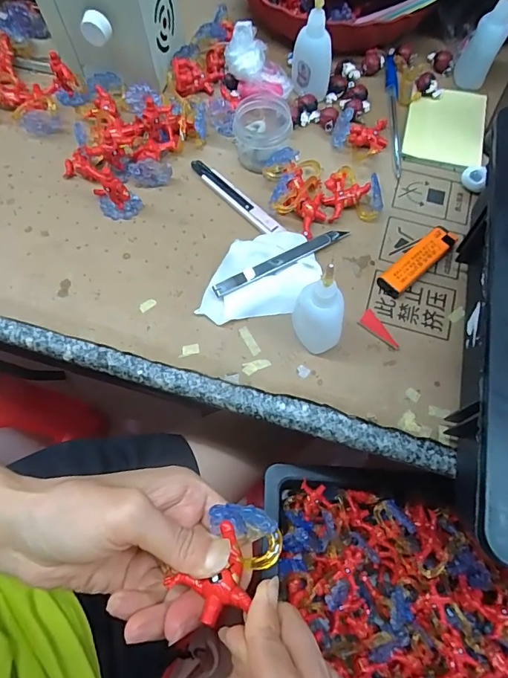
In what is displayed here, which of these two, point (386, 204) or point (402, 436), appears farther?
point (386, 204)

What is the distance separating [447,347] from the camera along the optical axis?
345 mm

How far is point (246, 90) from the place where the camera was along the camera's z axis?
1.430ft

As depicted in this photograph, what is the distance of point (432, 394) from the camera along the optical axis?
1.081 feet

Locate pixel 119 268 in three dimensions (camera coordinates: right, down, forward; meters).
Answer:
(-0.121, -0.064, 0.380)

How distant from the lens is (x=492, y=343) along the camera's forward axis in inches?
9.82

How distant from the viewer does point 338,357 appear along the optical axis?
341mm

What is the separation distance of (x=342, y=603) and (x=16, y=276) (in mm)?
464

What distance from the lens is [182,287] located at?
0.37 meters

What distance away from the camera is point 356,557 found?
0.45m

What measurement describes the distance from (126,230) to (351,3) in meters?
0.36

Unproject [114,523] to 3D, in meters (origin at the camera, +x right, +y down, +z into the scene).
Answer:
(-0.060, 0.079, 0.180)

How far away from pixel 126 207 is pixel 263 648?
36.2 centimetres

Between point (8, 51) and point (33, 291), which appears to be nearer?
point (33, 291)

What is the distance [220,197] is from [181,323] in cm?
13.4

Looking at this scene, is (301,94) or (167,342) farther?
(301,94)

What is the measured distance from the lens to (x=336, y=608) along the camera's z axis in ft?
1.47

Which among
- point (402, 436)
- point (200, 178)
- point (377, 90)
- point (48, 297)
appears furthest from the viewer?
point (377, 90)

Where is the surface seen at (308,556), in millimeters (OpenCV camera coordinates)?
(63, 253, 491)

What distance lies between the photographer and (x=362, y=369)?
0.34 meters

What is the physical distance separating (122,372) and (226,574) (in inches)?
8.09

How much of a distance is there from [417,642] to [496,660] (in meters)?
0.07

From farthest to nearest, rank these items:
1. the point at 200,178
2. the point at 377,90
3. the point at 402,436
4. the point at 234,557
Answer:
1. the point at 377,90
2. the point at 200,178
3. the point at 402,436
4. the point at 234,557
